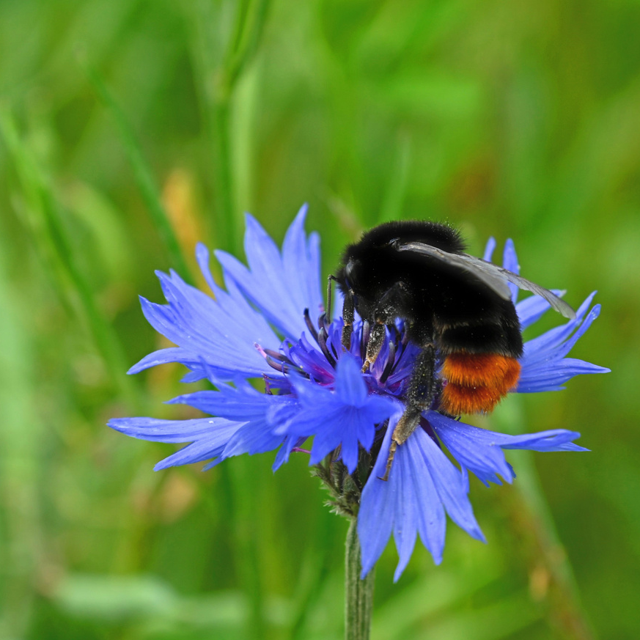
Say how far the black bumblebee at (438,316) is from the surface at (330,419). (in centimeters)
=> 2 cm
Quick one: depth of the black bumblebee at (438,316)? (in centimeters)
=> 15 cm
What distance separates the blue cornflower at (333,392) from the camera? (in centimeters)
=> 14 cm
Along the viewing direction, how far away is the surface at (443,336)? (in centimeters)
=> 15 cm
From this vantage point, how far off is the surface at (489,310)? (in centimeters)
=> 15 cm
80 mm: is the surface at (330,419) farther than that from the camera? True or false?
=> true
